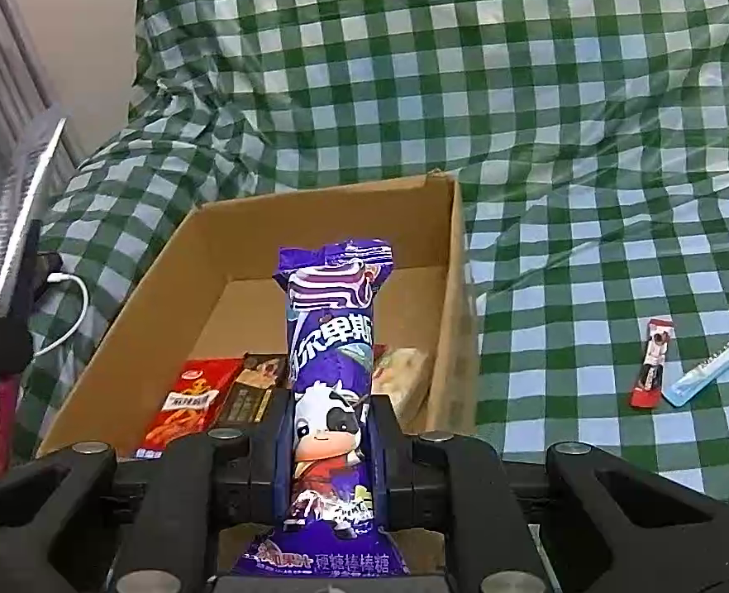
[request] Along the viewing direction, how far away is the surface at (455, 367)? A rough figure will do. Write numbers in words.
[reply] four hundred six millimetres
[request] Along the viewing direction, how far away is the surface at (463, 74)? A rough figure will do. Write numbers in words.
[reply] seven hundred forty-five millimetres
[request] Along the viewing direction, how far away is the surface at (231, 255)? A rough figure will do. Write numbers in words.
[reply] six hundred sixty-seven millimetres
